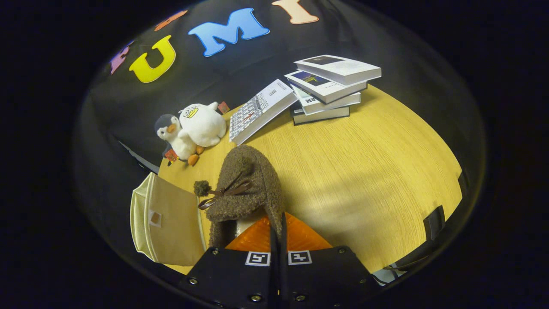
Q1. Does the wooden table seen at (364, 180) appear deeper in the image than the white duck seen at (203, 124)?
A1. No

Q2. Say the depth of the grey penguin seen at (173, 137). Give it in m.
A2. 0.40 m

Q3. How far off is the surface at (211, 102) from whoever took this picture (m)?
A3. 0.65 m

